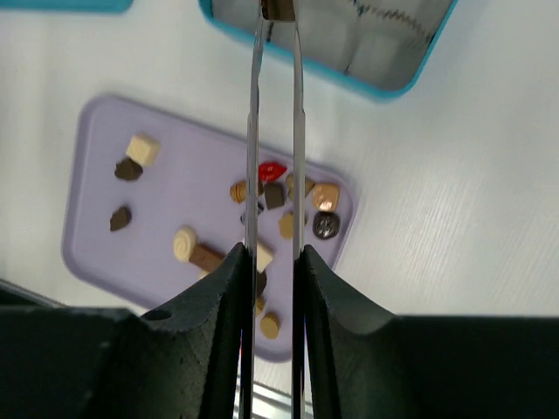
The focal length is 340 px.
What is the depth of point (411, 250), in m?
0.329
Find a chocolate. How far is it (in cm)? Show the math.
Position in the image: (327, 222)
Opposite edges: (313, 225), (340, 225)
Apparent size = 340 - 313 = 27 px
True size: about 2.5 cm
Depth = focal length * true size / apparent size = 340 * 2.5 / 27 = 31.5 cm
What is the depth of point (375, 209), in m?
0.327
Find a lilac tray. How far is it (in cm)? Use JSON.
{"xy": [183, 189], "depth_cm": 36.2}
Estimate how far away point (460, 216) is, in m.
0.313
